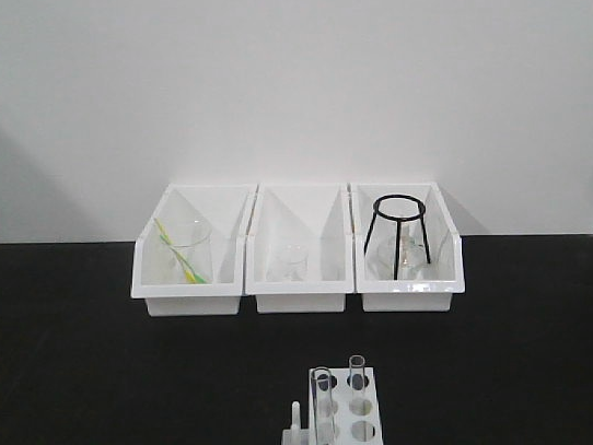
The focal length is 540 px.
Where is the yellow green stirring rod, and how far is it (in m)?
(192, 274), 0.860 m
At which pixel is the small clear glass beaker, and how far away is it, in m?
(294, 257), 0.920 m
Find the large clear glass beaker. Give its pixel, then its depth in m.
(189, 243), 0.957 m
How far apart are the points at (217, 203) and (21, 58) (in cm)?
38.2
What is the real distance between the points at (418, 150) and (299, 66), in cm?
24.8
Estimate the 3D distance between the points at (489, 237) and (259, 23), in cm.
55.7
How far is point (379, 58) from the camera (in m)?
0.862
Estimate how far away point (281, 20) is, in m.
0.834
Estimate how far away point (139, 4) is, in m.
0.828
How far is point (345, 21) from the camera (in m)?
0.840
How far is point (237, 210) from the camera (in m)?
0.950
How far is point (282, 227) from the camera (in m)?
0.972
